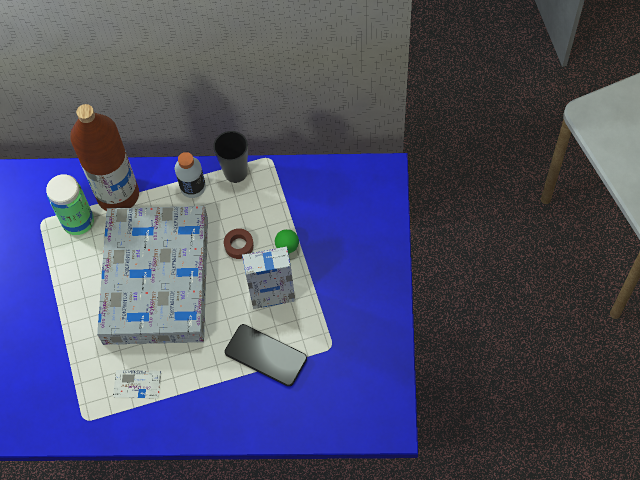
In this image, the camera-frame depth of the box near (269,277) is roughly 7.0 ft.
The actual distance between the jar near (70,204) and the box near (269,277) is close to 1.4 ft.
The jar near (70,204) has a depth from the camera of 7.3 ft.
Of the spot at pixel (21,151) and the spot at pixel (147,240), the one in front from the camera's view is the spot at pixel (147,240).
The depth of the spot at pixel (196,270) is 7.3 ft.
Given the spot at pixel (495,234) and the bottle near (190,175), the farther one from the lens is the spot at pixel (495,234).
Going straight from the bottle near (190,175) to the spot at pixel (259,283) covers 0.9 ft.
